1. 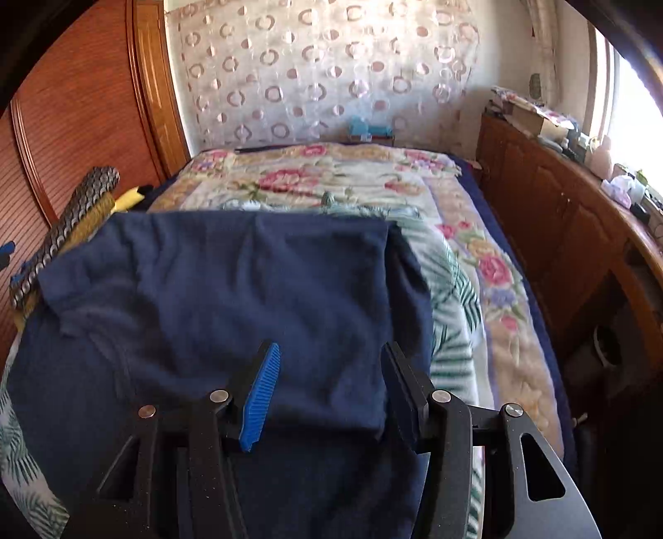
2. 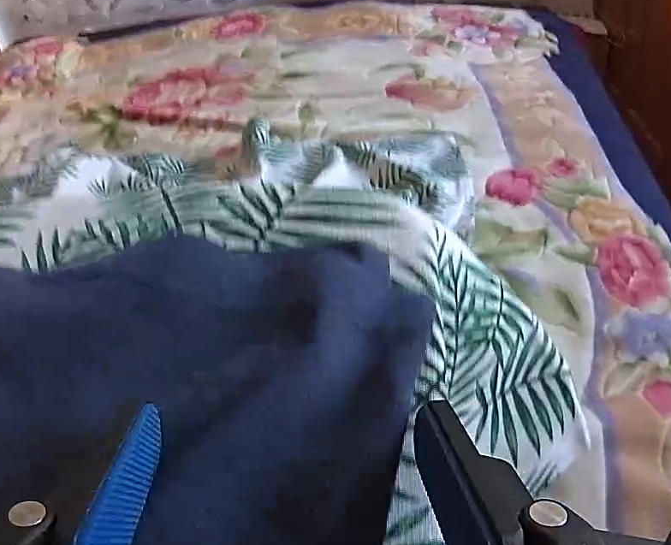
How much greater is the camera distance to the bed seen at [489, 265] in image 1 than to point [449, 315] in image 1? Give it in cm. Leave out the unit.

38.9

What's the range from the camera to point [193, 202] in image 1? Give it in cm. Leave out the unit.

85.1

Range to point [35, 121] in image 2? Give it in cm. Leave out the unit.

93.7

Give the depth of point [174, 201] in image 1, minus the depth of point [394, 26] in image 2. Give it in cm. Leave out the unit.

-21.7

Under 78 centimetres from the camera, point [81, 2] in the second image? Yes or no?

No

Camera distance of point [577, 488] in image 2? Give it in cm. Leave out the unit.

43.5

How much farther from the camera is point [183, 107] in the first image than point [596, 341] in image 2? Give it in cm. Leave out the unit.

91.8

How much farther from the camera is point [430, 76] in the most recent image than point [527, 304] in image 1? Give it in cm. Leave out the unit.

43.4

